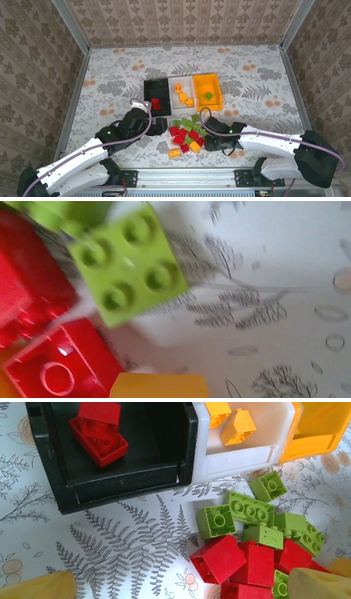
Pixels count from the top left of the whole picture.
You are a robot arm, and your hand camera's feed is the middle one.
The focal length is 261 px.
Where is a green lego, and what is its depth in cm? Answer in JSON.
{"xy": [129, 267], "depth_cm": 8.5}
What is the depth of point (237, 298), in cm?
10.0
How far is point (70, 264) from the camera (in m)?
0.110
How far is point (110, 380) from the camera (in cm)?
10.0
